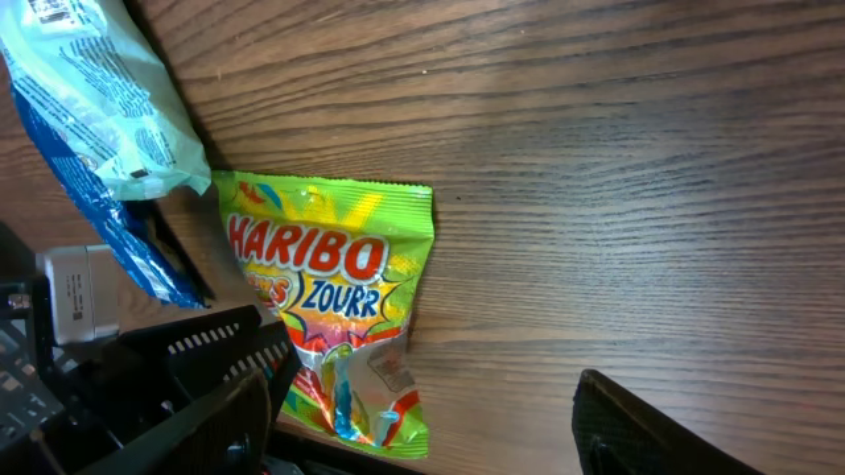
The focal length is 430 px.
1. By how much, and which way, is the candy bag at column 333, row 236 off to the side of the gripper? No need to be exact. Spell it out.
Five centimetres to the left
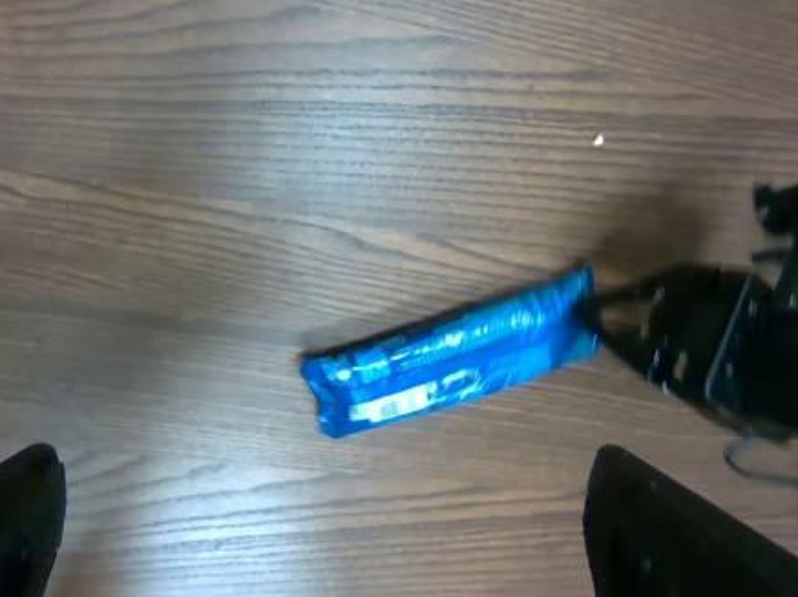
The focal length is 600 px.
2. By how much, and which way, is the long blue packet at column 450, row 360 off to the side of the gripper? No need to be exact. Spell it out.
Eight centimetres to the right
